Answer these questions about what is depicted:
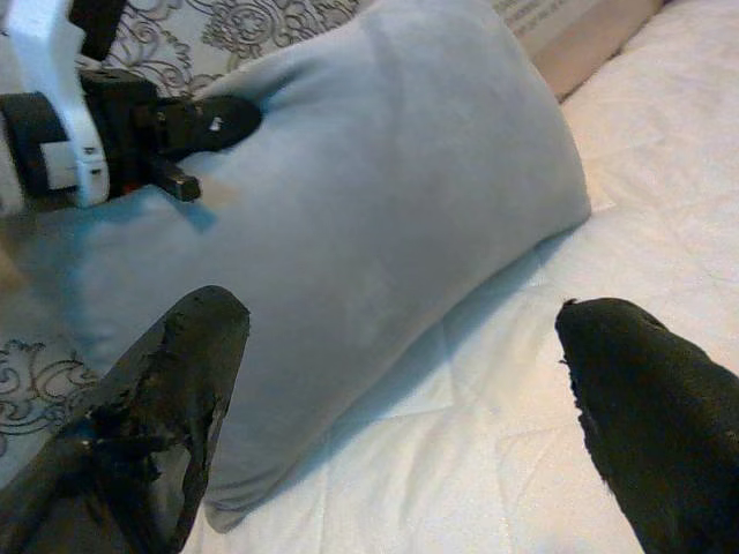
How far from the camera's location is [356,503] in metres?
0.284

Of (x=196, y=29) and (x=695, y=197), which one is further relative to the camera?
(x=695, y=197)

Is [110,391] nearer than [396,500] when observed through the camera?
Yes

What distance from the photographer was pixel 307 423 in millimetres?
292

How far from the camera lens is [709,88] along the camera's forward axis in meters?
0.540

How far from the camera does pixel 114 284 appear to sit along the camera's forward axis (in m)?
0.251

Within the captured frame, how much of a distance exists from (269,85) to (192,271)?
0.122 meters

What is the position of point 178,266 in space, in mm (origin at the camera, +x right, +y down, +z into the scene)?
(-103, -5, 253)

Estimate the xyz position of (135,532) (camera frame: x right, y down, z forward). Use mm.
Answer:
(-30, 33, 61)

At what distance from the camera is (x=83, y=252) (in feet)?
0.804

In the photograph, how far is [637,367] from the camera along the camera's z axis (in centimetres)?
7.5

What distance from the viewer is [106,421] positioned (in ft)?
0.191

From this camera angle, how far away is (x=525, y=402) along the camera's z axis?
0.299 m

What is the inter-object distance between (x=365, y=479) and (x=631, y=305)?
0.244 metres

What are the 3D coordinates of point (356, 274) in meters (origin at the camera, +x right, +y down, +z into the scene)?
(-0.008, -0.001, 0.286)

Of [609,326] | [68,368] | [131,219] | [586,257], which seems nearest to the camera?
[609,326]

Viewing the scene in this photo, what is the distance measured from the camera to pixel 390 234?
0.967ft

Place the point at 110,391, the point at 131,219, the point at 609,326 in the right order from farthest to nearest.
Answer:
the point at 131,219 > the point at 609,326 > the point at 110,391

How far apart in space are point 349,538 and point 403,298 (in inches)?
5.68

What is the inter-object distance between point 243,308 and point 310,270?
0.574 ft

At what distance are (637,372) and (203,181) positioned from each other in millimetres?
241

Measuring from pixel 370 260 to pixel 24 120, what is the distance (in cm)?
18.3

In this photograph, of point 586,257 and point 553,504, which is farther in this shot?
point 586,257
